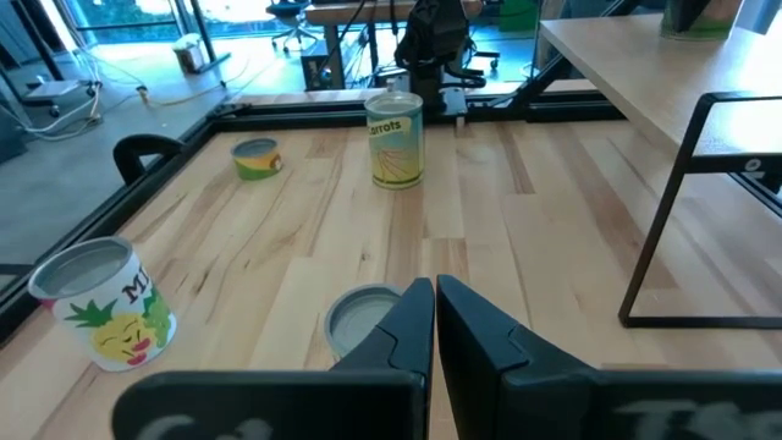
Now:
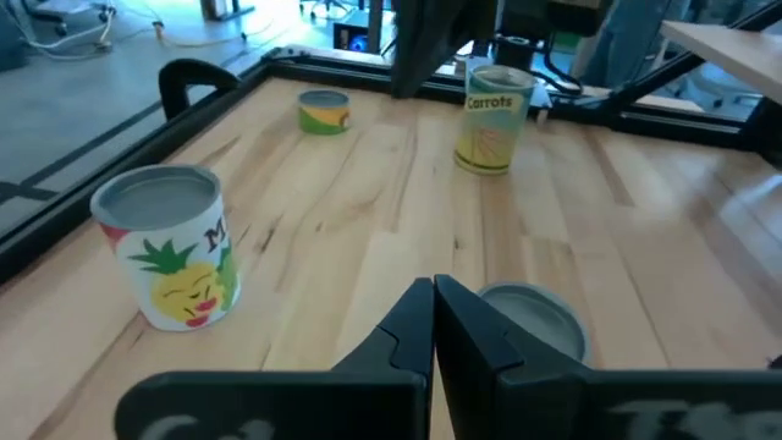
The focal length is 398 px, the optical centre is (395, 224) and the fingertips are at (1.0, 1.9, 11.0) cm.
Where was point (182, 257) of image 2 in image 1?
[107, 311]
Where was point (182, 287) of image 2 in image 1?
[114, 335]
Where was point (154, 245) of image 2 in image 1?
[80, 306]
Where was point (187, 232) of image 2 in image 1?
[105, 291]
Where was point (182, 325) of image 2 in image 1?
[125, 365]
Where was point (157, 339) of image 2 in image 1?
[107, 379]
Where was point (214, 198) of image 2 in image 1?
[127, 260]
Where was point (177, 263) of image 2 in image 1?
[104, 317]
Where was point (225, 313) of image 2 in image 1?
[162, 349]
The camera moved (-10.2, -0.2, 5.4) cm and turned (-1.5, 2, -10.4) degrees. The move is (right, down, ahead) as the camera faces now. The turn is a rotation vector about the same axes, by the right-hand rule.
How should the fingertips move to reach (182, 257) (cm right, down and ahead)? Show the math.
Match in image 1: (107, 311)
Lens distortion: small
Without the rotation = (107, 311) rotated by (1.5, -2, 10.4) degrees = (76, 247)
Disparity in x = 76 − 182 = -106 px
Pixels from centre = 76 − 395 = -319 px
Depth = (focal length × move right − pixels from centre × move ahead) / disparity = (398 × (-10.2) − (-319) × 5.4) / (-106) = (-4059.6 − (-1722.6)) / (-106) = -2337 / (-106) = 22.0 cm
Right of the camera = (x − centre x) × depth / focal length = (182 − 395) × 22.0 / 398 = -11.8 cm
Down from the camera = (y − centre y) × depth / focal length = (257 − 224) × 22.0 / 398 = 1.8 cm
Offset = (right, down, depth) − fingertips = (-11.8, 1.8, 22.0) − (1.0, 1.9, 11.0) = (-12.8, -0.1, 11.0) cm
If I closed now, would that point be between the fingertips? no
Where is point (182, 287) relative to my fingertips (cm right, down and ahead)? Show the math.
Match in image 1: (114, 335)
Lens distortion: small
Without the rotation = (114, 335) rotated by (1.5, -2, 10.4) degrees = (79, 272)
Disparity in x = 79 − 182 = -103 px
Pixels from centre = 79 − 395 = -316 px
Depth = (focal length × move right − pixels from centre × move ahead) / disparity = (398 × (-10.2) − (-316) × 5.4) / (-103) = (-4059.6 − (-1706.4)) / (-103) = -2353.2 / (-103) = 22.8 cm
Right of the camera = (x − centre x) × depth / focal length = (182 − 395) × 22.8 / 398 = -12.2 cm
Down from the camera = (y − centre y) × depth / focal length = (287 − 224) × 22.8 / 398 = 3.6 cm
Offset = (right, down, depth) − fingertips = (-12.2, 3.6, 22.8) − (1.0, 1.9, 11.0) = (-13.2, 1.7, 11.8) cm
If I closed now, would that point be between the fingertips? no
